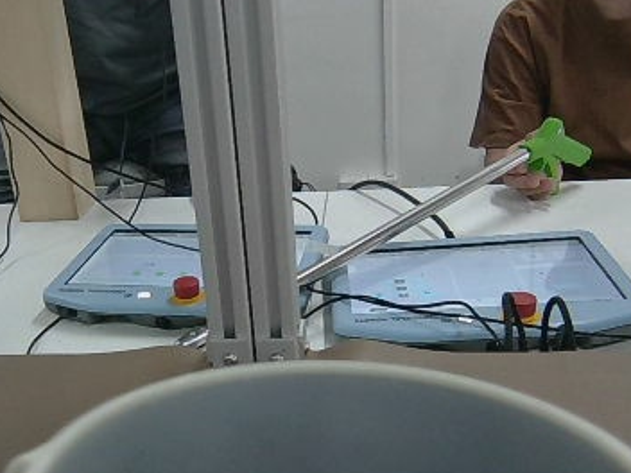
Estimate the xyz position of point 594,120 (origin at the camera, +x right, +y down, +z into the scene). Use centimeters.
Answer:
(47.0, -19.4, 146.4)

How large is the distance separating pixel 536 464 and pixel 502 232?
38.52 inches

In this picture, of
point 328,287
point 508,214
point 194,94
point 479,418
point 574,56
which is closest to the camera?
point 479,418

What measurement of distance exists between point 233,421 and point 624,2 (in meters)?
1.457

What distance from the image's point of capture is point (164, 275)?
936mm

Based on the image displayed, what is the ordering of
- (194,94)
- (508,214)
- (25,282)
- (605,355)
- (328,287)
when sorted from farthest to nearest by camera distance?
(508,214), (25,282), (328,287), (605,355), (194,94)

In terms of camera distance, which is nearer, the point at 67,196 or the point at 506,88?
the point at 67,196

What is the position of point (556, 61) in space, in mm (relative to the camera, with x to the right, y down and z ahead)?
(409, -296, 1476)

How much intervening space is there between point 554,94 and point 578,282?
69.9 centimetres

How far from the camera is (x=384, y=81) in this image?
2.446 m

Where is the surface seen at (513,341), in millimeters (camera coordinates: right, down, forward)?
(163, 87, 695)

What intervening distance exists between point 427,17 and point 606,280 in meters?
1.658

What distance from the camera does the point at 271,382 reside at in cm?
13.6

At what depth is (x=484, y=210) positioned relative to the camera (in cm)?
115.8

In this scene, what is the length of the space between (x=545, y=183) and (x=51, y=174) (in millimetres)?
698

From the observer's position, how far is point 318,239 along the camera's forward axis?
1.001 m

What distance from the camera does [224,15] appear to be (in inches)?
19.32

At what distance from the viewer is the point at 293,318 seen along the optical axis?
56.4 cm

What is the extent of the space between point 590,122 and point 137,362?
1.094 meters

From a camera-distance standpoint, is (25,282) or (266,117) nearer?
(266,117)

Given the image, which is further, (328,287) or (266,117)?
(328,287)

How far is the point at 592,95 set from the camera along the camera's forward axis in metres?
1.461

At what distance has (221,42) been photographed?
49.5 cm
